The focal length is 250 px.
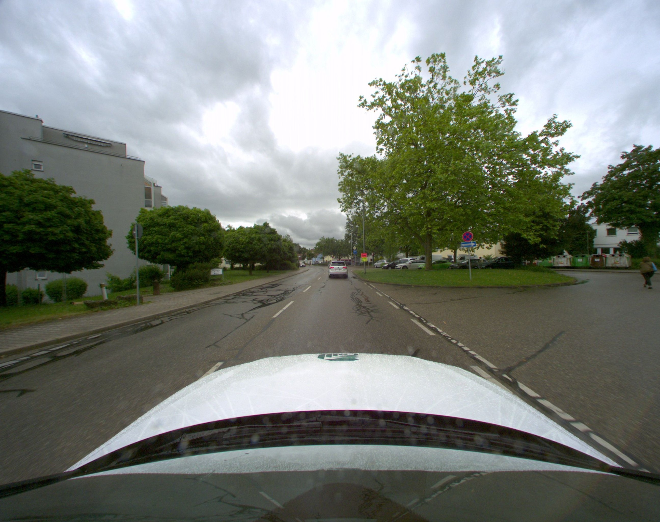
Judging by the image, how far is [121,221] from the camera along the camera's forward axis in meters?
21.7

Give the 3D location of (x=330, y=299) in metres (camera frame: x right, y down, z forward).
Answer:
(-0.16, 1.63, 10.13)

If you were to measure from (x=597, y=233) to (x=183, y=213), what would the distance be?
192 feet

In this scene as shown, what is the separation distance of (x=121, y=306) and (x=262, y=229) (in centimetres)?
1809

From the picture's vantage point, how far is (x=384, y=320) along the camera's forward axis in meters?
6.57

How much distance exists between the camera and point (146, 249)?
660 inches

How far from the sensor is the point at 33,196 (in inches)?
345

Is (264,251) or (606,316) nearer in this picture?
(606,316)

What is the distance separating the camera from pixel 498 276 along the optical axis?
1556 cm

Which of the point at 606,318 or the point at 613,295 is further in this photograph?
the point at 613,295

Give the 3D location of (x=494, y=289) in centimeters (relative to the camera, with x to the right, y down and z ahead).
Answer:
(834, 154, 1292)

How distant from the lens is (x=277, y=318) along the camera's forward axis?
6896 mm

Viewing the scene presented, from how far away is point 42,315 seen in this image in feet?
26.1

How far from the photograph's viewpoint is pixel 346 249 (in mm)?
70479

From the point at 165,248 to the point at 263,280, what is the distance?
7.78m

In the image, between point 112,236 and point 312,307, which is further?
point 112,236

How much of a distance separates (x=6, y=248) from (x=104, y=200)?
1641cm

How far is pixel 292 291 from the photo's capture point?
43.3 feet

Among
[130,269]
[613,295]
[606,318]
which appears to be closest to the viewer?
[606,318]

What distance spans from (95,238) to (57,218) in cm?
202

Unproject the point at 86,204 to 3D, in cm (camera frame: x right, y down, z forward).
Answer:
(-992, -217, 986)

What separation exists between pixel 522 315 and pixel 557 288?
8382 millimetres

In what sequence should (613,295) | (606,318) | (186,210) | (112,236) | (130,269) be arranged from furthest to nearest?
(130,269) → (186,210) → (112,236) → (613,295) → (606,318)
